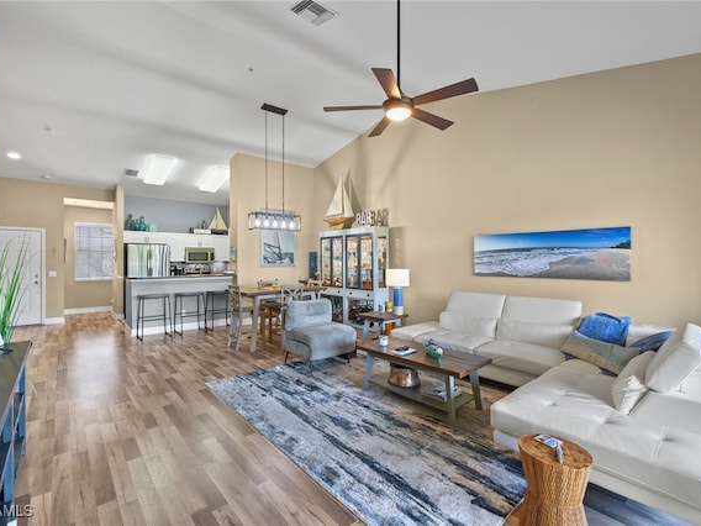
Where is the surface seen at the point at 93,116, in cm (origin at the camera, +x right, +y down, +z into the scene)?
(-363, -206, 471)

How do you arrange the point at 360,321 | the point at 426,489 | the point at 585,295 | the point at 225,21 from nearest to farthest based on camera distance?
the point at 426,489 → the point at 225,21 → the point at 585,295 → the point at 360,321

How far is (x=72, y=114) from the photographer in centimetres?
459

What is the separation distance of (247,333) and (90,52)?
14.7 feet

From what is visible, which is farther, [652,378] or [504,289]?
[504,289]

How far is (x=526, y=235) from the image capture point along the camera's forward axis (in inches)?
169

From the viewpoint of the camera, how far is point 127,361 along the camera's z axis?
4536mm

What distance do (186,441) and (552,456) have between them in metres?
2.45

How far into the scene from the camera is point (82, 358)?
4.66 meters

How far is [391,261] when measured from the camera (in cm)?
597

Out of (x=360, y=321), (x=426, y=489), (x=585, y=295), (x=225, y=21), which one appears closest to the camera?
(x=426, y=489)

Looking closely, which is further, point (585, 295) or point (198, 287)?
point (198, 287)

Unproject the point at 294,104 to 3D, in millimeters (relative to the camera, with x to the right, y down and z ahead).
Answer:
(-830, -2324, 4966)

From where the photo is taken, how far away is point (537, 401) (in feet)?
7.74

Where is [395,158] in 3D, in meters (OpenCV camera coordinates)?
(0.76, -1.78, 5.84)

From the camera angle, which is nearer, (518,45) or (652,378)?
(652,378)

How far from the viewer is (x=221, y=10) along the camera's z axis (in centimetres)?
308

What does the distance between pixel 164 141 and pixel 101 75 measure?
1789mm

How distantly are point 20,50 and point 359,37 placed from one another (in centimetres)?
344

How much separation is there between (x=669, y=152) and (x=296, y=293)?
15.9 feet

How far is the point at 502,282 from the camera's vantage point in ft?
14.9

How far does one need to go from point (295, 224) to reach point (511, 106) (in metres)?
3.51

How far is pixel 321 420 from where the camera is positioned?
292cm
